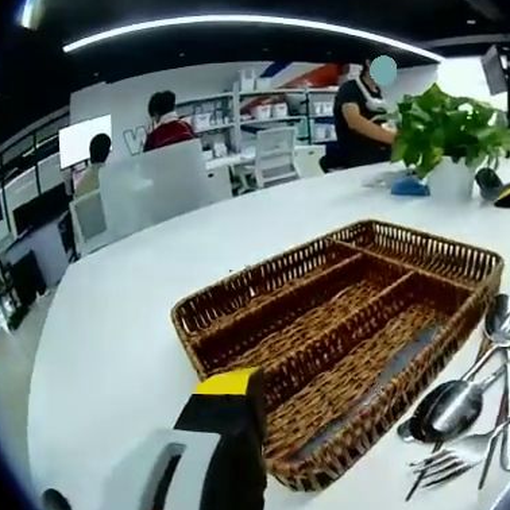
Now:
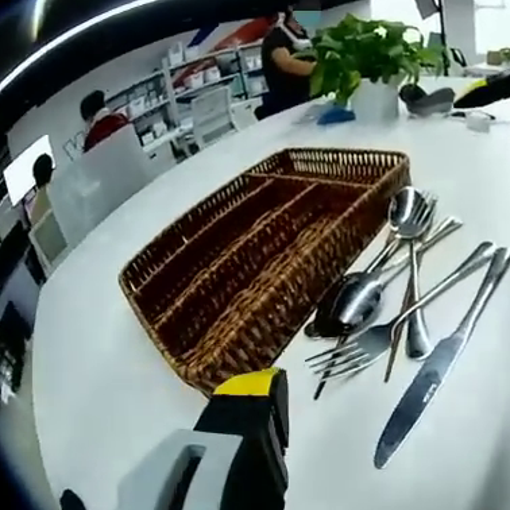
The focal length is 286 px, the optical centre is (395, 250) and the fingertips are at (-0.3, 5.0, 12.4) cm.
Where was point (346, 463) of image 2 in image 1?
out of view
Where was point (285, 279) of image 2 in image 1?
[396, 385]
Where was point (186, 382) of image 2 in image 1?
[272, 475]
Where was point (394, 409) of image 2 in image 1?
out of view
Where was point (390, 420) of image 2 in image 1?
out of view
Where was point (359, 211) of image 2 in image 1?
[464, 315]
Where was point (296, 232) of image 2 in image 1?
[385, 320]
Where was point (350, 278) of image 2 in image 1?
[447, 384]
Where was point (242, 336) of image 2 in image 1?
[347, 438]
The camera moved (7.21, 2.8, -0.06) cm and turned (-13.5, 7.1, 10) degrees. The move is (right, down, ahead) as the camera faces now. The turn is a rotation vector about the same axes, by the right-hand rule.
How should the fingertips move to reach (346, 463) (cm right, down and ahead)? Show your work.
Match in image 1: out of view, so can't triangulate
Depth by eye ~ 14.0 cm
Right of the camera ~ -3.1 cm
Down from the camera ~ 13.3 cm
From the fingertips = (right, down, depth) - fingertips = (-3.1, 13.3, 14.0) - (-0.3, 5.0, 12.4) = (-2.8, 8.3, 1.6) cm
Between the fingers? no
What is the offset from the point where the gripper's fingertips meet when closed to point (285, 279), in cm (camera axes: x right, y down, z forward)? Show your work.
Match in image 1: (396, 385)
Lens distortion: too large to triangulate
Depth by eye ~ 20.4 cm
Right of the camera ~ -8.3 cm
Down from the camera ~ 2.2 cm
From the fingertips = (right, down, depth) - fingertips = (-8.3, 2.2, 20.4) - (-0.3, 5.0, 12.4) = (-8.0, -2.8, 8.0) cm
Between the fingers? no
